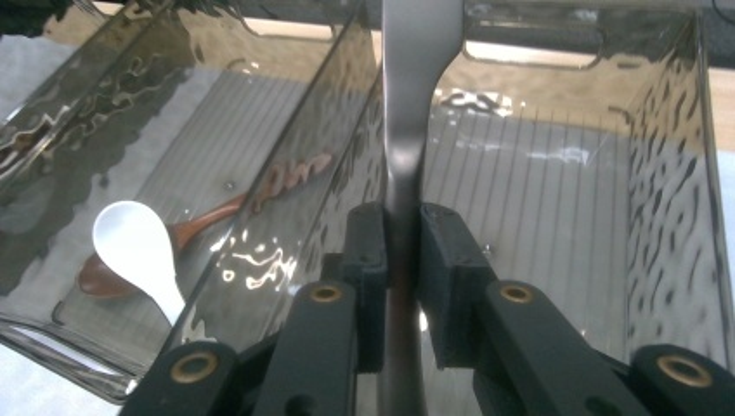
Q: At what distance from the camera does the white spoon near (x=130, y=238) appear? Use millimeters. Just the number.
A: 239
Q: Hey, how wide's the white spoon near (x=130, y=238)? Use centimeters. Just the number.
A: 3
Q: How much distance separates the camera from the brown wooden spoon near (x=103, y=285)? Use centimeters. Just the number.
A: 24
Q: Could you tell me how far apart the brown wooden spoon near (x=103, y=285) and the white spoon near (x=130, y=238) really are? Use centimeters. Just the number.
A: 3
